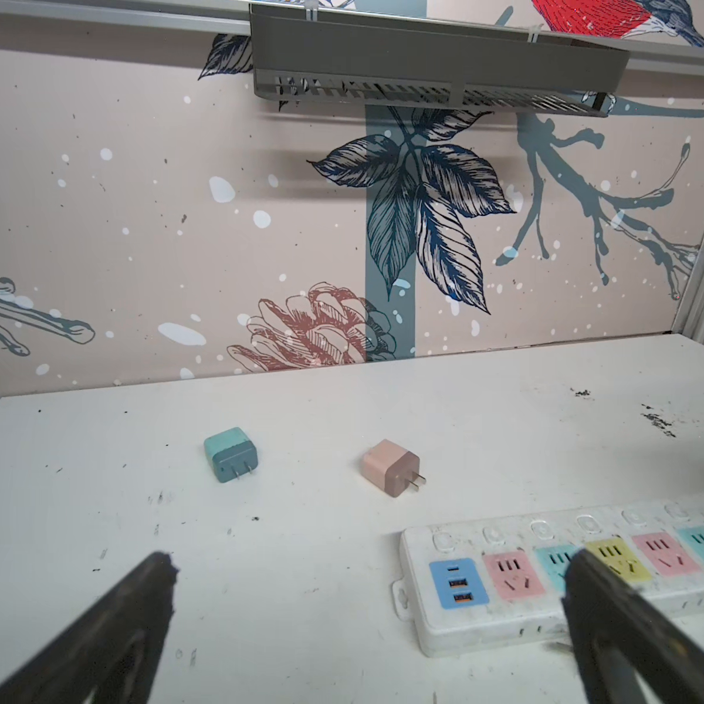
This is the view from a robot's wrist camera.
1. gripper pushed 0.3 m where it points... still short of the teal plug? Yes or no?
No.
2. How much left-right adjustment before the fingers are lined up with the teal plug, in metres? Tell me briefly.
Probably 0.134 m left.
